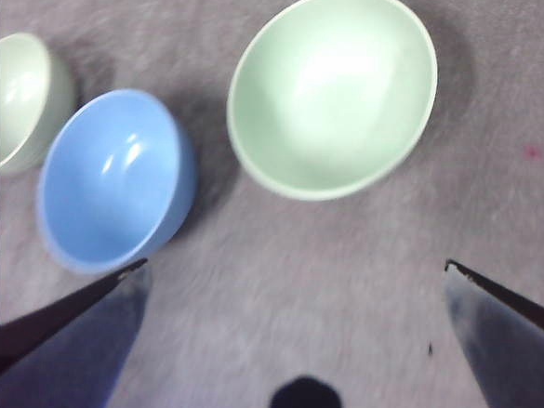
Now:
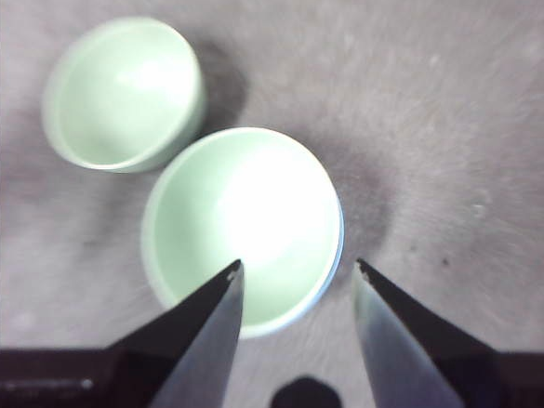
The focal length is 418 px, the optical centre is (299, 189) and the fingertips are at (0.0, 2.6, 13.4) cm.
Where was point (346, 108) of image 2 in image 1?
[192, 48]
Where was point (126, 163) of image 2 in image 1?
[6, 157]
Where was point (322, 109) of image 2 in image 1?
[173, 56]
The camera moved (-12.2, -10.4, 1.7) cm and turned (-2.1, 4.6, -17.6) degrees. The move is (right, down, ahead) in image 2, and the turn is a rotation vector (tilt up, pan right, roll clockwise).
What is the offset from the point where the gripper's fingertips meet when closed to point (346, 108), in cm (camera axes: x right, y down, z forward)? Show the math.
Same point in image 1: (192, 48)
Lens distortion: small
With the camera's turn undone = (192, 48) rotated by (2.1, -4.6, 17.6) degrees = (206, -4)
Disparity in x = 206 - 346 = -140 px
Pixels from centre = 206 - 299 = -93 px
Depth = (focal length · move right - pixels from centre · move ahead) / disparity = (418 · (-12.2) - (-93) · 1.7) / (-140) = (-5099.6 - (-158.1)) / (-140) = -4941.5 / (-140) = 35.3 cm
Right of the camera = (x - centre x) · depth / focal length = (346 - 299) · 35.3 / 418 = 4.0 cm
Down from the camera = (y - centre y) · depth / focal length = (108 - 189) · 35.3 / 418 = -6.8 cm
Offset = (right, down, depth) - fingertips = (4.0, -6.8, 35.3) - (0.0, 2.6, 13.4) = (4.0, -9.4, 21.9) cm
Between the fingers? no
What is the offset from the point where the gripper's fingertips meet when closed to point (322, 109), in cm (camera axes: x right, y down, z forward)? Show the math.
Same point in image 1: (173, 56)
Lens distortion: small
With the camera's turn undone = (173, 56) rotated by (2.1, -4.6, 17.6) degrees = (185, -3)
Disparity in x = 185 - 322 = -137 px
Pixels from centre = 185 - 299 = -114 px
Depth = (focal length · move right - pixels from centre · move ahead) / disparity = (418 · (-12.2) - (-114) · 1.7) / (-137) = (-5099.6 - (-193.8)) / (-137) = -4905.8 / (-137) = 35.8 cm
Right of the camera = (x - centre x) · depth / focal length = (322 - 299) · 35.8 / 418 = 2.0 cm
Down from the camera = (y - centre y) · depth / focal length = (109 - 189) · 35.8 / 418 = -6.9 cm
Offset = (right, down, depth) - fingertips = (2.0, -6.9, 35.8) - (0.0, 2.6, 13.4) = (2.0, -9.5, 22.4) cm
Between the fingers? no
